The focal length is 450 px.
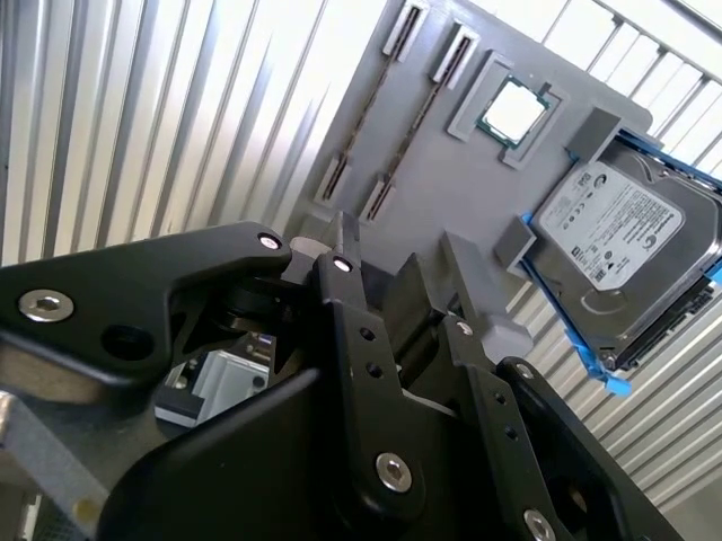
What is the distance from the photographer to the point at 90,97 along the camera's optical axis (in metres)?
0.317

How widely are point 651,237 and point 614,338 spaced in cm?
5.9

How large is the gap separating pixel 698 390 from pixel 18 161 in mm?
672

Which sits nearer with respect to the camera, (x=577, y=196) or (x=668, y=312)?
(x=668, y=312)

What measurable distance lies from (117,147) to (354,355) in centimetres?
33.1

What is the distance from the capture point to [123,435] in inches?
2.38

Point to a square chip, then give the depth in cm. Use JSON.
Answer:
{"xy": [516, 109], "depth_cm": 30.3}

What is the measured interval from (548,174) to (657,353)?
0.788ft

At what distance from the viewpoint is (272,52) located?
0.301 metres

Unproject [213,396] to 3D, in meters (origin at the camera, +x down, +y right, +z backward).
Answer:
(0.093, -0.107, -0.327)

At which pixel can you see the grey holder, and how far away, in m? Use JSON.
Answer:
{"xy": [451, 169], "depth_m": 0.335}

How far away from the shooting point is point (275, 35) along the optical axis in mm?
296

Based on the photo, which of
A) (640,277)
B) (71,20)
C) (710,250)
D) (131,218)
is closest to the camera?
(710,250)

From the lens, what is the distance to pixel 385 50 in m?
0.274

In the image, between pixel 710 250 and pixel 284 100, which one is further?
pixel 284 100

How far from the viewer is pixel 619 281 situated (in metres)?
0.250

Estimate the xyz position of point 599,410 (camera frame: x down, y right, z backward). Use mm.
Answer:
(154, 261, -481)

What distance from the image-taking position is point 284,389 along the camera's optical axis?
3.03 inches

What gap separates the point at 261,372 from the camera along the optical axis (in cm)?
36.5
